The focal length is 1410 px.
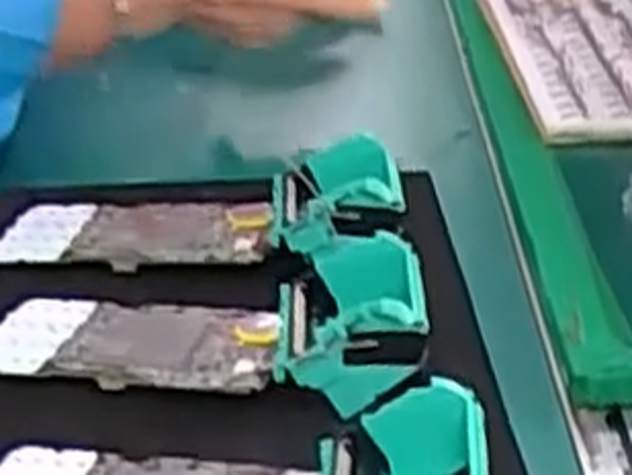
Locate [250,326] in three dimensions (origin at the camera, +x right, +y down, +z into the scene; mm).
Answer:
(-29, 40, 647)

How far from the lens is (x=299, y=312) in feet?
2.102

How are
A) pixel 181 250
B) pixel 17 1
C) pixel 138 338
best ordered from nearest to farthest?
pixel 138 338, pixel 181 250, pixel 17 1

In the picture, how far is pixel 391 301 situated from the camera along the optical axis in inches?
22.57

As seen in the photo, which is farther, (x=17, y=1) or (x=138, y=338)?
(x=17, y=1)

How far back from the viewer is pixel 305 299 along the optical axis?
2.095 ft

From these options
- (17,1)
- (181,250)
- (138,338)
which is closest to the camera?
(138,338)

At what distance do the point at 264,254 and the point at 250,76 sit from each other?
1.281ft

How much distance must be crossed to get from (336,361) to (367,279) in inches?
1.99

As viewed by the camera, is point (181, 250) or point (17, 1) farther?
point (17, 1)

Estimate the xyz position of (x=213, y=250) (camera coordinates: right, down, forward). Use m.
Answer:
(-0.050, 0.007, 0.717)

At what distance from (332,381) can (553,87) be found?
39.3 centimetres

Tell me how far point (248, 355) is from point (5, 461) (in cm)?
10.5

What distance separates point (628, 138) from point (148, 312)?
1.094ft

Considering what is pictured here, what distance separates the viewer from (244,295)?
66.6cm

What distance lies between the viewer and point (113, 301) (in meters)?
0.679

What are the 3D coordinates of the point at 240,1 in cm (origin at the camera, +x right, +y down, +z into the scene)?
(-4.9, -15.5, 94.3)

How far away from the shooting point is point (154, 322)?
2.167 ft

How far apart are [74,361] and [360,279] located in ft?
0.418

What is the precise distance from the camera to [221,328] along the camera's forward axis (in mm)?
656

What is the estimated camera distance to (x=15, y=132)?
2.878ft

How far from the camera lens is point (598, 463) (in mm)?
565
